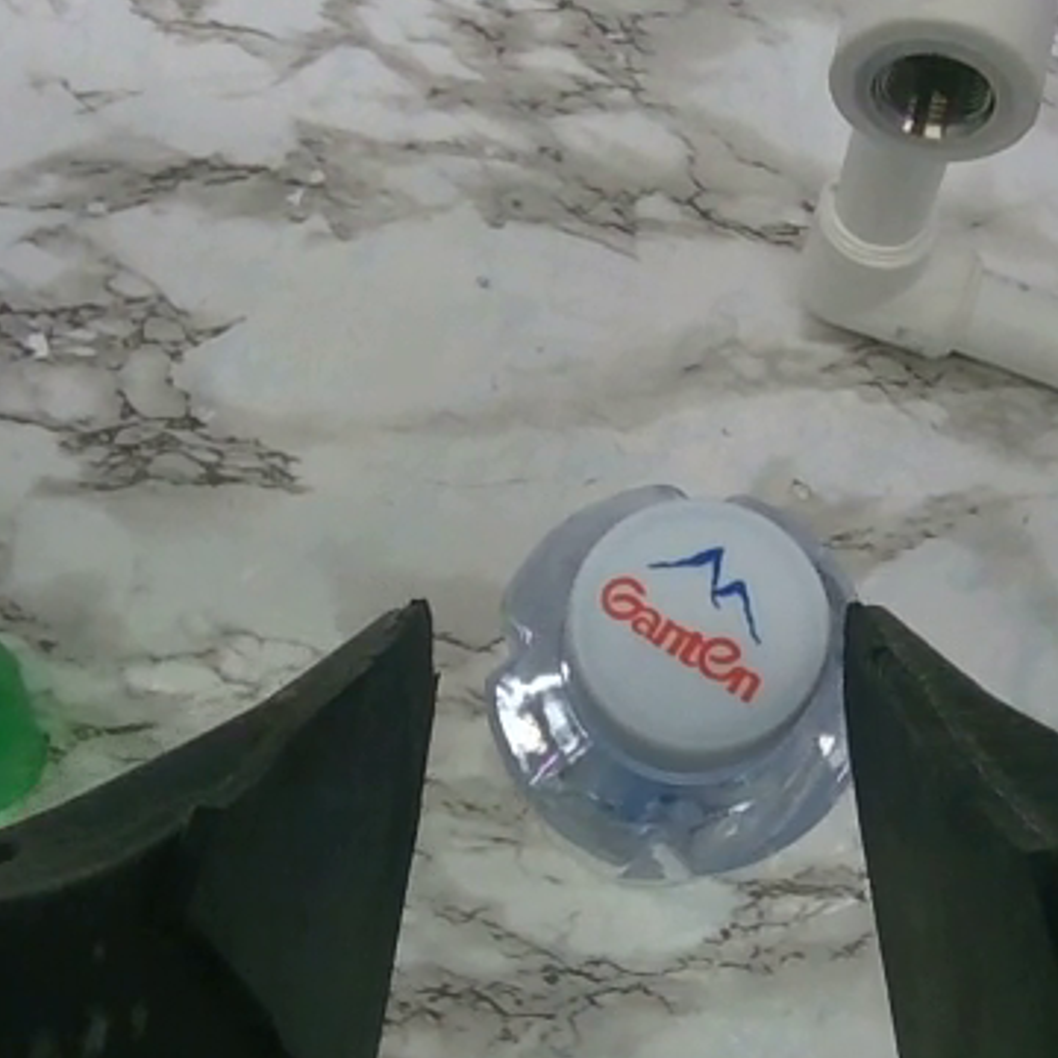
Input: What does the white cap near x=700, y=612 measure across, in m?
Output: It measures about 0.030 meters.
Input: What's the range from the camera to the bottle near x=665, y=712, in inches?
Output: 5.2 inches.
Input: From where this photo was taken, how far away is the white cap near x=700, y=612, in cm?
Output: 13.4 centimeters, roughly.
